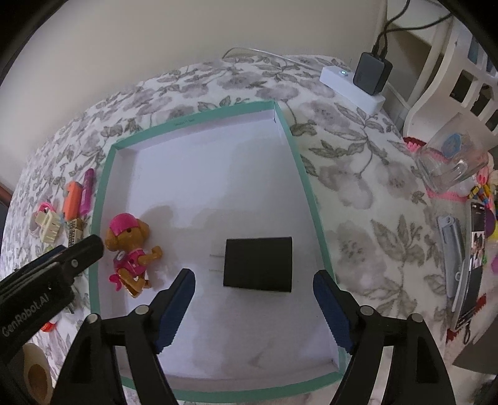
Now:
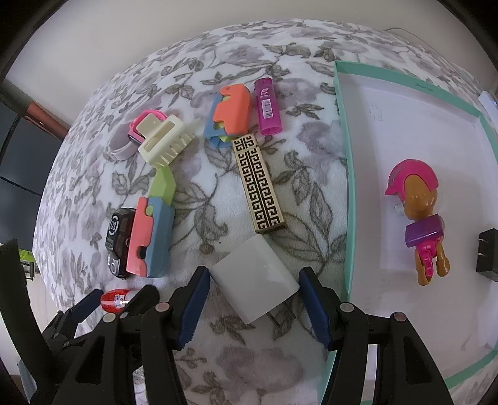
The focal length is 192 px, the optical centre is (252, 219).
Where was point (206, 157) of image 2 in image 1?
[66, 234]
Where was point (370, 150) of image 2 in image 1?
[124, 209]
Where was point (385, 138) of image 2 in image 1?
[136, 194]
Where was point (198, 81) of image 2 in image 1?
[68, 172]
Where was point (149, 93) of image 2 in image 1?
[49, 181]
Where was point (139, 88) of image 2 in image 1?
[46, 174]
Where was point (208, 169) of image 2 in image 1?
[66, 241]
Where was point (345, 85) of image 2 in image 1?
[127, 157]
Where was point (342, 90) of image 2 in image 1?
[124, 163]
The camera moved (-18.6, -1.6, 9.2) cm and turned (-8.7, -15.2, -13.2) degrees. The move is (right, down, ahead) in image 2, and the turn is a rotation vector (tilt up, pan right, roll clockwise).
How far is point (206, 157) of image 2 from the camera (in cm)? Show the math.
In image 1: (66, 234)
Lens distortion: too large to triangulate
Estimated depth ≈ 16.9 cm
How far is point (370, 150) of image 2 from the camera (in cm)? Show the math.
In image 1: (124, 209)
Lens distortion: too large to triangulate
Estimated depth ≈ 12.9 cm
